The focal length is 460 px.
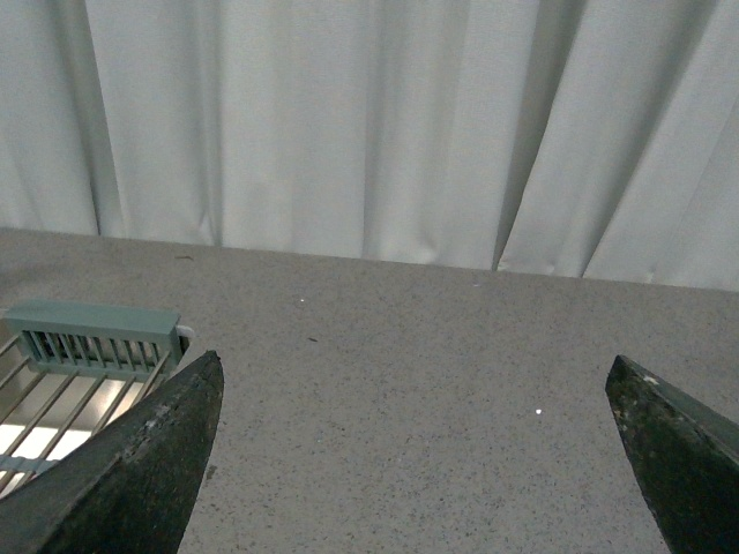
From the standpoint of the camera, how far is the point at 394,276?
63.5 cm

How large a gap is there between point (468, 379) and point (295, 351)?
186 millimetres

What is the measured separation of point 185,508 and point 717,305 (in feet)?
2.459

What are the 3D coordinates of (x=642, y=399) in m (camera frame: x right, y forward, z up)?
(0.052, 0.088, -0.022)

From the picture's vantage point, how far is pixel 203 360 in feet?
0.304

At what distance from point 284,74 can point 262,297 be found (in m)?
0.267

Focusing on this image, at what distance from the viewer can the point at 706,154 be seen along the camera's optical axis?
543 millimetres

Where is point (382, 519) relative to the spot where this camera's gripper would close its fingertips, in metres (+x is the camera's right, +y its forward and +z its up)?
(0.001, 0.249, -0.159)

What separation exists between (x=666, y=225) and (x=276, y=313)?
518mm

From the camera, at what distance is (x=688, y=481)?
77 millimetres

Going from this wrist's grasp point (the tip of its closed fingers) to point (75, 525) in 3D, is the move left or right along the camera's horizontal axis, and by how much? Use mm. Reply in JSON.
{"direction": "left", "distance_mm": 46}

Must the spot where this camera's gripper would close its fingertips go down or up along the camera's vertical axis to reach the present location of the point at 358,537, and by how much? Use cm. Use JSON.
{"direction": "down", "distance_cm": 16.6}

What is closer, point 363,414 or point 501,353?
point 363,414

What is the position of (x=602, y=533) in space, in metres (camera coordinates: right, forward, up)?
(0.181, 0.355, -0.194)

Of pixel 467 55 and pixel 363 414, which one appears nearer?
pixel 363 414

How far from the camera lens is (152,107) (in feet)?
1.853

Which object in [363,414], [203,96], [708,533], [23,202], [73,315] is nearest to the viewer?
[708,533]

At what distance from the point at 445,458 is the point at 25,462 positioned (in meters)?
0.369

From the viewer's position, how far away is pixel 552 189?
0.587 meters

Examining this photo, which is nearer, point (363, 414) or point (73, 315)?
point (363, 414)

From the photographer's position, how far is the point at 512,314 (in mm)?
582

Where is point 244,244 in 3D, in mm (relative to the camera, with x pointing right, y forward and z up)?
(-181, 669, 58)

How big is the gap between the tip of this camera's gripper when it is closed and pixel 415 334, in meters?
0.438

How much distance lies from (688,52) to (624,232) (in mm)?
219

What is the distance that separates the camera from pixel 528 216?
613 millimetres

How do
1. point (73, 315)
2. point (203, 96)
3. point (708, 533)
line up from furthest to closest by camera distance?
point (203, 96), point (73, 315), point (708, 533)

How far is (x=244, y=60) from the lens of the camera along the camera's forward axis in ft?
1.738
